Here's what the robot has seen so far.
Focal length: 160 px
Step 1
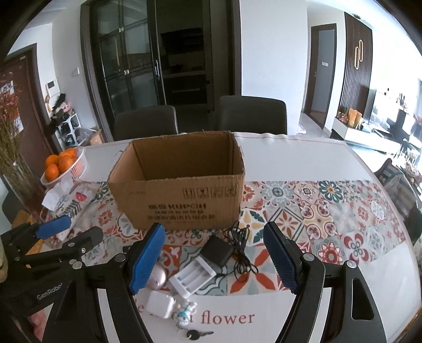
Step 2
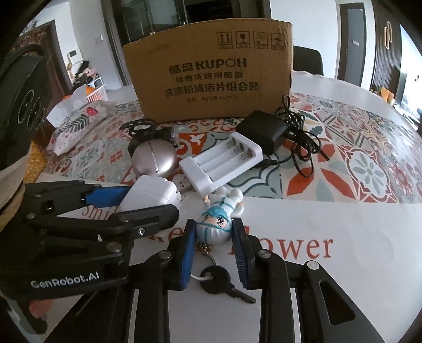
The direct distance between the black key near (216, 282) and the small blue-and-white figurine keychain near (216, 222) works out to 45 mm.
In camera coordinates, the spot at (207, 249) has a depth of 119 mm.
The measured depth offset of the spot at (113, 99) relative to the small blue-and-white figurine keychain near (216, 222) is 390 mm.
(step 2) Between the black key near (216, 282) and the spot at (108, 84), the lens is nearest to the black key near (216, 282).
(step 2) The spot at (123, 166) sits 199 mm from the camera.
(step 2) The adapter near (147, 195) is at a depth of 119 mm.
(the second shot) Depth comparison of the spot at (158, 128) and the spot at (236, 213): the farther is the spot at (158, 128).
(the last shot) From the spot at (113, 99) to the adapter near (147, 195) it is 610 mm.
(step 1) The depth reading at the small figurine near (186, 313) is 194 mm.
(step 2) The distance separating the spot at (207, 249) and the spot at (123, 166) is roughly 161 mm.
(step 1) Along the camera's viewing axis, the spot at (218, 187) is 239 mm out.
